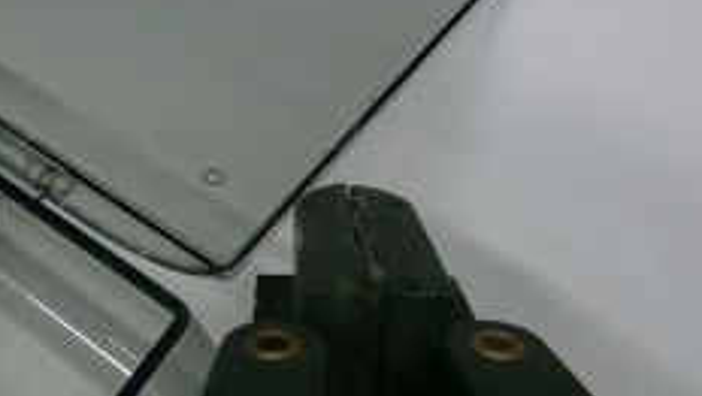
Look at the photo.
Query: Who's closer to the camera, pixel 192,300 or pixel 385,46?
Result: pixel 192,300
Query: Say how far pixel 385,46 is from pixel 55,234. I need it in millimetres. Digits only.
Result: 88
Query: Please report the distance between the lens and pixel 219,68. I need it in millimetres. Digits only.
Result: 157
